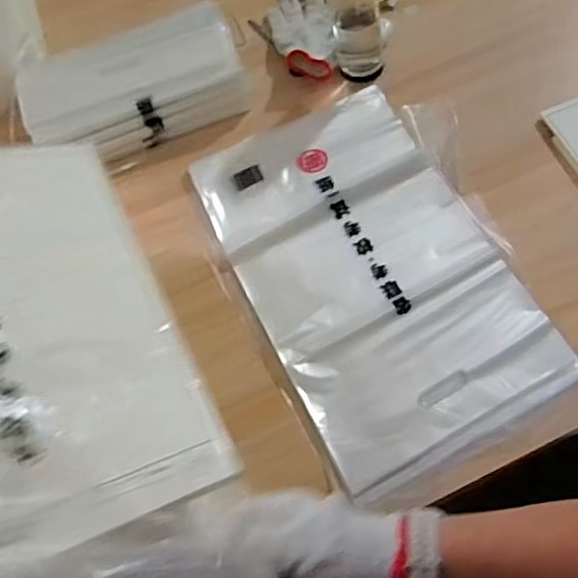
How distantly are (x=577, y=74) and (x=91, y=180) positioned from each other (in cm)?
75.1

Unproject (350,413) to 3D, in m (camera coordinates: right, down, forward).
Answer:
(0.068, 0.130, 0.641)

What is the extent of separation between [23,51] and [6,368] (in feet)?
2.081

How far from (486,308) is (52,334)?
42.5cm

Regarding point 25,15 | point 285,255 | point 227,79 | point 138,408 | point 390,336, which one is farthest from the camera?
point 25,15

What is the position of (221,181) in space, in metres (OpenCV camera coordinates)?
(-0.082, -0.139, 0.813)

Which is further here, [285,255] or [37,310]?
[285,255]

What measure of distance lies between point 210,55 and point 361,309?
0.421 meters

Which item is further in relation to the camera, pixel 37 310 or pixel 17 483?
pixel 37 310

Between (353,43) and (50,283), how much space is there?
51.8cm

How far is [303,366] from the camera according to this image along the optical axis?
2.218ft

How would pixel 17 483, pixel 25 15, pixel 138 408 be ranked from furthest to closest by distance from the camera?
pixel 25 15, pixel 138 408, pixel 17 483

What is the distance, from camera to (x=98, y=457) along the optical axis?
1.525 ft

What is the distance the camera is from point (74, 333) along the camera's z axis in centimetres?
51.7

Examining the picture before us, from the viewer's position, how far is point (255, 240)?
0.774m

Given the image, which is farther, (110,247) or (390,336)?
(390,336)

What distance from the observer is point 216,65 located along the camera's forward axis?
2.793 feet

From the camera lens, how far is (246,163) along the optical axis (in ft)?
2.692

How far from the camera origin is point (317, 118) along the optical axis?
2.733 feet

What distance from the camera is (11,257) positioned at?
548mm

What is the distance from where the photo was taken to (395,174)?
0.766 metres

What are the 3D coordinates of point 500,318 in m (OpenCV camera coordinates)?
(0.235, 0.032, 0.646)

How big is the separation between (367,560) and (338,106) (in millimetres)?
608
